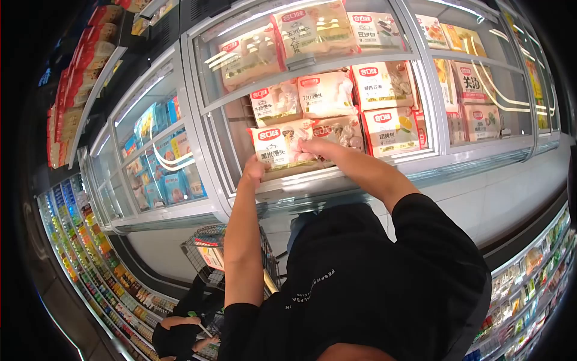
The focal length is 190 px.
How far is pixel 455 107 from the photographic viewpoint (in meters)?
0.515

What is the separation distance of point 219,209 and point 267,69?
1.696 feet

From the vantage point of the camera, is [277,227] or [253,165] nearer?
[253,165]

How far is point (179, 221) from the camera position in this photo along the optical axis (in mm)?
862

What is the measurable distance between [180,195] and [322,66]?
1101 mm

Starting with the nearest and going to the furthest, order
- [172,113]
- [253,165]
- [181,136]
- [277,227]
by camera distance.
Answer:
[253,165], [172,113], [181,136], [277,227]

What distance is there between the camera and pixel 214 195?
59.1cm

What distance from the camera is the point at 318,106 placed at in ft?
2.205

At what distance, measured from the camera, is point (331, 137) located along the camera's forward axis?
0.733m

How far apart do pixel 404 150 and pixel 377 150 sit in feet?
0.400

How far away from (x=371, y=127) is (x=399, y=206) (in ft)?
1.566

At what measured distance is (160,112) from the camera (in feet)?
2.536

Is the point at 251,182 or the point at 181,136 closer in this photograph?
the point at 251,182

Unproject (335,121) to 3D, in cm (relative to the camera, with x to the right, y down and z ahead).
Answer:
(13.7, -26.4, 70.8)

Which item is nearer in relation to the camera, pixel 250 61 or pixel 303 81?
pixel 250 61

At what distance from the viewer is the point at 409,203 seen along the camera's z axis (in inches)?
11.70

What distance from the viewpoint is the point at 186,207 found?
64.4 centimetres

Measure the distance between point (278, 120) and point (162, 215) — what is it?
729 millimetres

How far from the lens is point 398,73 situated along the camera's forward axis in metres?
0.563

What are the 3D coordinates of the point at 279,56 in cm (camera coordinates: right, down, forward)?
(-7.6, -44.3, 51.0)

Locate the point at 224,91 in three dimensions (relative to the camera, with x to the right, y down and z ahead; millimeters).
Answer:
(-288, -353, 575)

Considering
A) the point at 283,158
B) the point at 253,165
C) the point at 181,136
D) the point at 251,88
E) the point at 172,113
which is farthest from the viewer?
the point at 181,136

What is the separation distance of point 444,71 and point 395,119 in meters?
0.329
